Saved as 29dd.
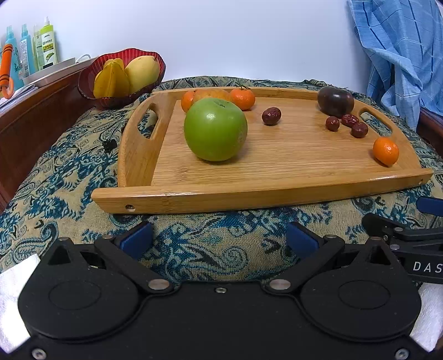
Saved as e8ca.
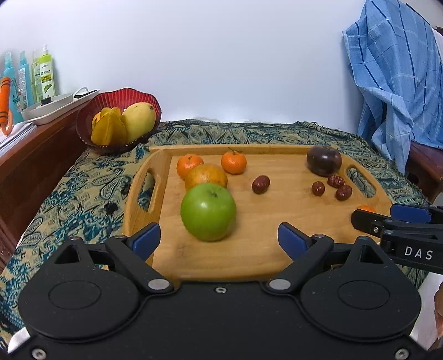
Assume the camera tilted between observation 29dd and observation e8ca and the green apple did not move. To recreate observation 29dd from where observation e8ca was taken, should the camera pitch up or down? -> down
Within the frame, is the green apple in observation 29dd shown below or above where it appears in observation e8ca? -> above
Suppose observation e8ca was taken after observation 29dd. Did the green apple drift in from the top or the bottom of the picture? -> the top
